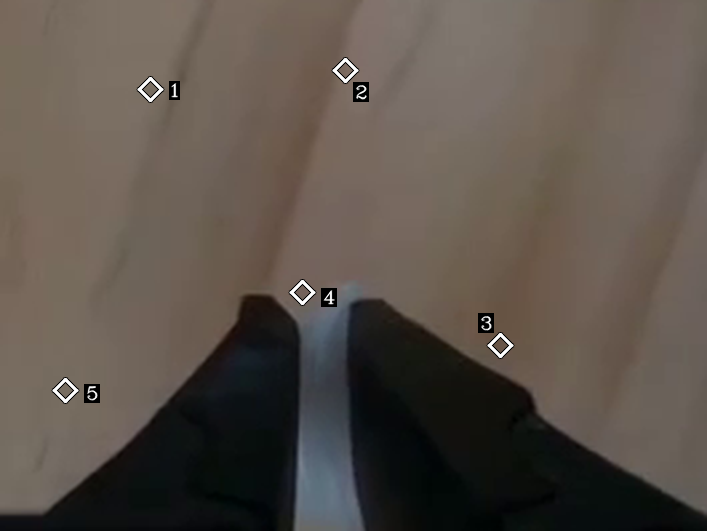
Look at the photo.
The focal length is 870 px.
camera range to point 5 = 131 mm
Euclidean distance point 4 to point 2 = 34 mm
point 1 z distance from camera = 123 mm
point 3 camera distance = 136 mm
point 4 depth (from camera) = 131 mm
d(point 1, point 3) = 65 mm
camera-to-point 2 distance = 125 mm
